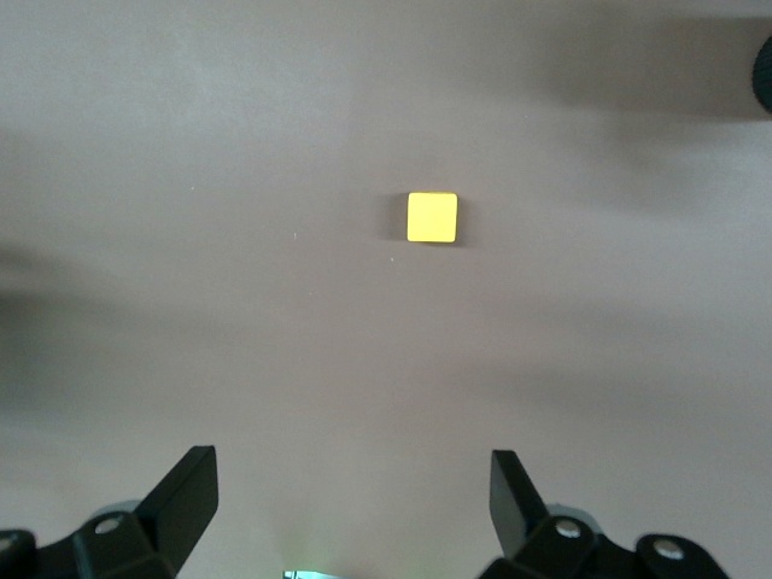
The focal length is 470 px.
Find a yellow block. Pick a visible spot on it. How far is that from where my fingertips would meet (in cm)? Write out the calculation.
Where the fingertips would meet: at (358, 461), depth ≈ 16.4 cm
Yellow block: at (432, 211), depth ≈ 47.6 cm
Ahead = object depth − fingertip depth = 47.6 − 16.4 = 31.2 cm
Right of the fingertips ≈ 5.5 cm
Down from the fingertips ≈ -14.1 cm
Total distance = √(ahead² + right² + down²) = √(31.2² + 5.5² + (-14.1)²) = 34.7 cm
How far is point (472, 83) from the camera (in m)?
0.496
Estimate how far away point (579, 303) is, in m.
0.543
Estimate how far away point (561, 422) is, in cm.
58.0
